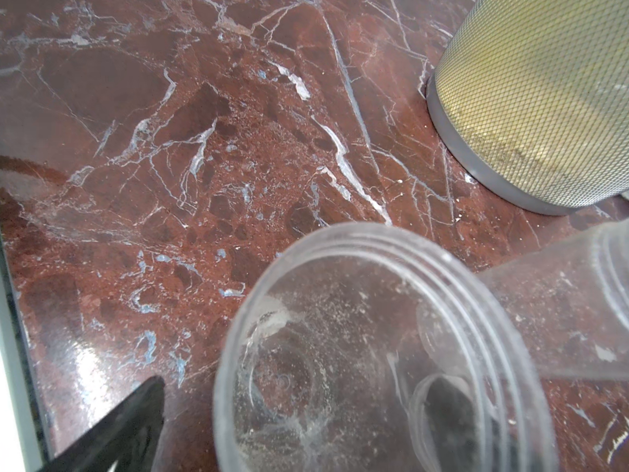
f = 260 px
What depth does the camera see the surface at (146, 65) at? (in m) Just the number.
=> 0.212
Is the surface at (21, 17) more than 0.08 m from where the picture was taken?
=> Yes
What's the camera's distance to the surface at (149, 103)? (in m) Just the number.
=> 0.198
How far apart are the surface at (323, 357) and the surface at (146, 65) in real space, point to point? (in m) Just the number.
=> 0.254
Can you tell how far the surface at (302, 220) is from the camera? (in m) Just the number.
=> 0.197
Where along the depth axis is the surface at (323, 357), counting from the camera? (in m) Just the number.
=> 0.162
Camera distance of the surface at (138, 27)? (in m) Just the number.
=> 0.226
Estimate the distance from the camera to the surface at (490, 413). (in m) Just the number.
=> 0.163
